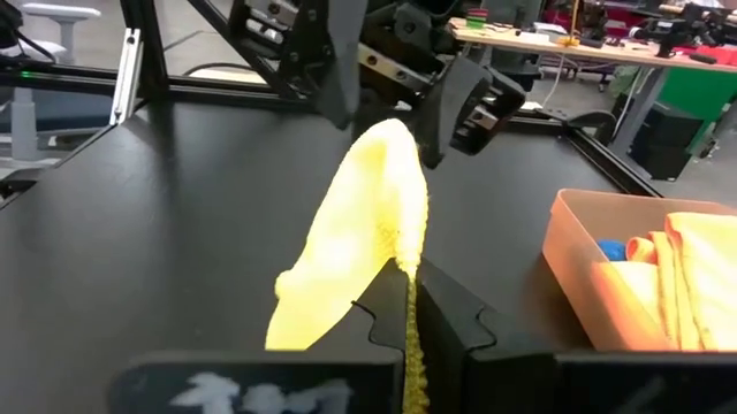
Kindly provide the distance between pixel (298, 68) and pixel (165, 181). [m]
Answer: 0.283 m.
Pixel (659, 145) or pixel (417, 110), farther from camera?
Answer: Pixel (659, 145).
Which is at less depth: pixel (620, 255) or pixel (298, 68)?
Answer: Pixel (298, 68).
From where this photo was taken, how far away is pixel (601, 216) (m)?
Answer: 0.369 m.
Measure pixel (417, 110) to pixel (620, 255), straight line. [m]
Answer: 0.239 m.
I need the actual distance from pixel (601, 216) to pixel (659, 145), not the on-screen one. [m]
Answer: 2.903 m.
distance camera pixel (114, 207)
[m]
Answer: 0.368 m.
